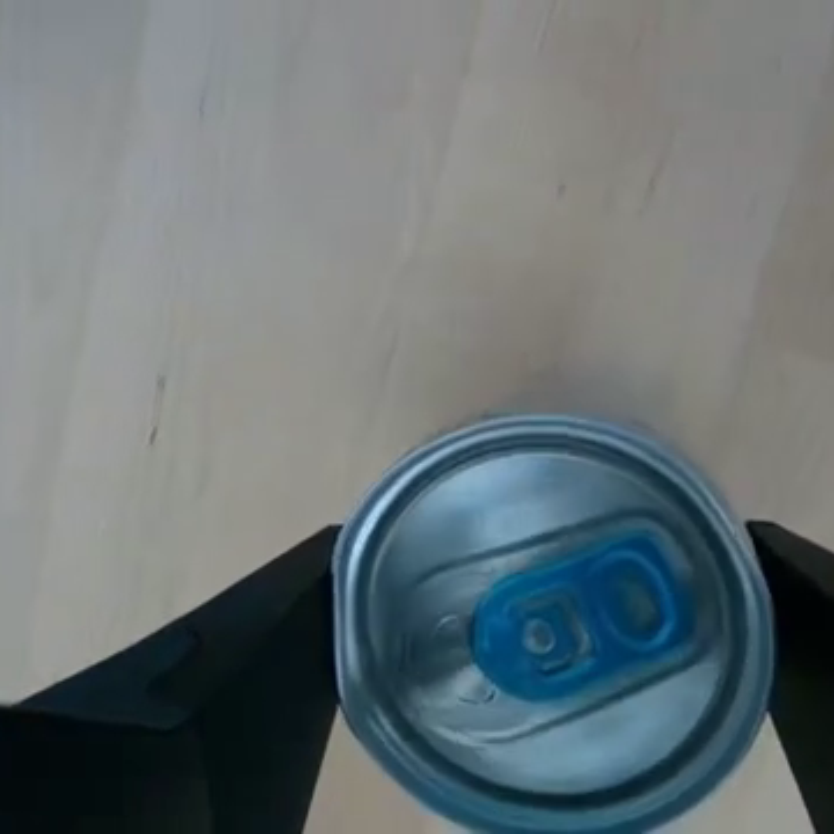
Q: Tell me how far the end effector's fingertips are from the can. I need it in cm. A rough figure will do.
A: 2 centimetres
